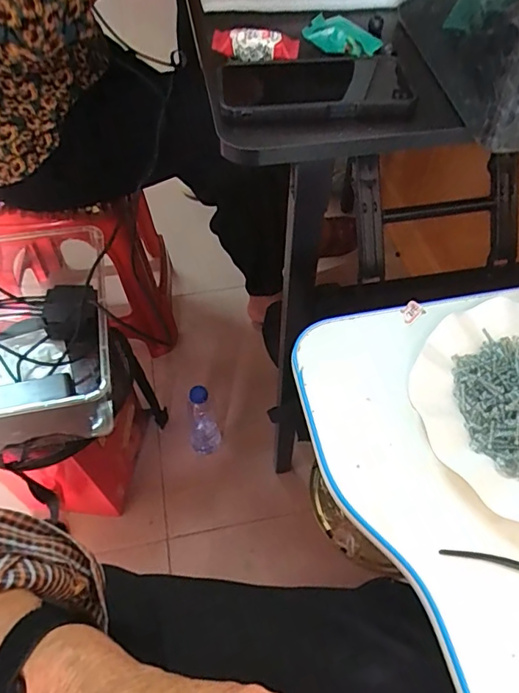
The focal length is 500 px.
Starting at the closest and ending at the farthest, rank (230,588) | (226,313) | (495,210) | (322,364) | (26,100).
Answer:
(322,364), (230,588), (495,210), (26,100), (226,313)

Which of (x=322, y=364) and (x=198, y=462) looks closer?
(x=322, y=364)

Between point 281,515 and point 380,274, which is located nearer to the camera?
point 380,274

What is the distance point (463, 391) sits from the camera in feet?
1.186

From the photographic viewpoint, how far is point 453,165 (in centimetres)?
124.6

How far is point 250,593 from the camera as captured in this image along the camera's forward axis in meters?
0.438

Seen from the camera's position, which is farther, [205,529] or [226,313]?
[226,313]

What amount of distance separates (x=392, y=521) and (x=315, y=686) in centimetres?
16.9

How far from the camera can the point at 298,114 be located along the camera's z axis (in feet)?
1.335

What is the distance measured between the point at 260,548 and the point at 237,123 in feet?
2.584

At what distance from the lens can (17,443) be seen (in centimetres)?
68.6

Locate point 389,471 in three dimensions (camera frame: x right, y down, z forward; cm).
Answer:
(9.1, 8.7, 34.6)

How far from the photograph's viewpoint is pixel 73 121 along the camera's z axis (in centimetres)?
69.2

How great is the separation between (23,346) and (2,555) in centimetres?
56.1

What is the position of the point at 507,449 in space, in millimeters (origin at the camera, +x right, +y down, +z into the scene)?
(168, 69, 335)

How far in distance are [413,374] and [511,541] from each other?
0.124m

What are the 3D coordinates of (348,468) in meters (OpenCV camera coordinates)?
(0.063, 0.086, 0.347)

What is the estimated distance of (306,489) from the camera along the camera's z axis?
3.216ft

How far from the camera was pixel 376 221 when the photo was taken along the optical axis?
565 millimetres

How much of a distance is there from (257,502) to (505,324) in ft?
2.323

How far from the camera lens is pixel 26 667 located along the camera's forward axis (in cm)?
23.2

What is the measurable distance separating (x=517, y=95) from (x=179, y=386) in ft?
3.112

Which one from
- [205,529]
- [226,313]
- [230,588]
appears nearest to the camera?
[230,588]
